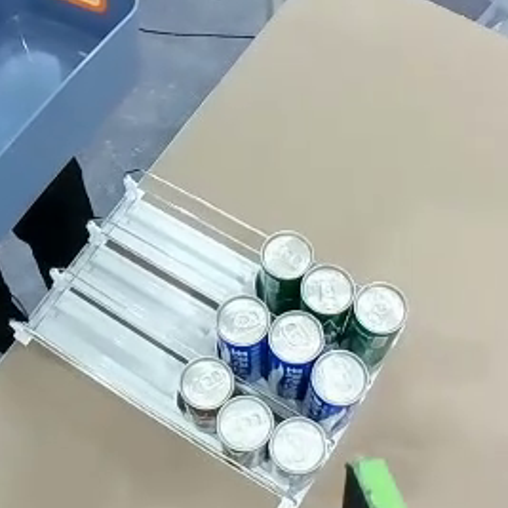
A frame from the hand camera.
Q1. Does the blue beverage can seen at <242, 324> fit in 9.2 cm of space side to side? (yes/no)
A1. Yes.

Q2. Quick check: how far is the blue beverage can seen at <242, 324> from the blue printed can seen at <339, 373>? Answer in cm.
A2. 10 cm.

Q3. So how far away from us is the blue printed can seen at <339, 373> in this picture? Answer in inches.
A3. 23 in.

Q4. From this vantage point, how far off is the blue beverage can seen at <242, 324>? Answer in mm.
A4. 627 mm.

